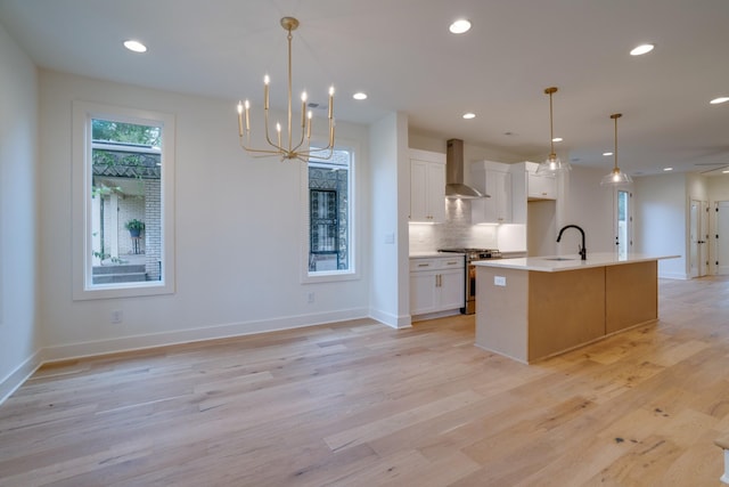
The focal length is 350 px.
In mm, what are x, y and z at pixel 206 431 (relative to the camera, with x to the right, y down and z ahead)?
(-991, 1181, 2203)

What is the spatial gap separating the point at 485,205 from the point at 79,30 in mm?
5525

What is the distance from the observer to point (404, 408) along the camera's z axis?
2467 mm

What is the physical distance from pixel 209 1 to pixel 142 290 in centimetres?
285

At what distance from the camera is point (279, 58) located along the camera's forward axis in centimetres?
314

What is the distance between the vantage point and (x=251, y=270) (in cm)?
429

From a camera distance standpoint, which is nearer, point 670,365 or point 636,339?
point 670,365

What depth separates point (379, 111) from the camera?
4492mm

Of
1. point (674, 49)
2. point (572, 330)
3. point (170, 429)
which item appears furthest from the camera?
point (572, 330)

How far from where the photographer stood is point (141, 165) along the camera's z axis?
3.86 metres

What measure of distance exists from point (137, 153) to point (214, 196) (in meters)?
0.90

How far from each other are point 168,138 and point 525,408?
4.24 metres

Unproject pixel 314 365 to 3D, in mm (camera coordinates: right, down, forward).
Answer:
(-464, 1141, 3281)

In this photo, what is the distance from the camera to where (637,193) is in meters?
9.77

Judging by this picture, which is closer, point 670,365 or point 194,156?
point 670,365

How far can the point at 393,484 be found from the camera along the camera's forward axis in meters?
1.73

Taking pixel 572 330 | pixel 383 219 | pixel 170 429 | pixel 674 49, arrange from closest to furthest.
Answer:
pixel 170 429 < pixel 674 49 < pixel 572 330 < pixel 383 219

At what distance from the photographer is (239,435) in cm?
216

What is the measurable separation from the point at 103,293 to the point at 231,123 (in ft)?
7.49

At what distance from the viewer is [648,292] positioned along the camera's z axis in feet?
15.9

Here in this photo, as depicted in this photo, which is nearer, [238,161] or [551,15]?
[551,15]

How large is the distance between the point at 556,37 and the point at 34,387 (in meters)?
5.01

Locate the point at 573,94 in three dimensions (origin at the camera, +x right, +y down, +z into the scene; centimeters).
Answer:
(235, -168, 394)
